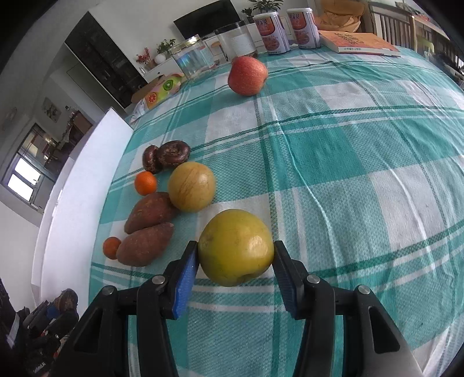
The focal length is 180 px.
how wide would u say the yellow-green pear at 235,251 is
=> 4.7 cm.
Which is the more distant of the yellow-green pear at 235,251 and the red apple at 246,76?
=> The red apple.
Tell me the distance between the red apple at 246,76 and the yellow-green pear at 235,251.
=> 24.5 cm.
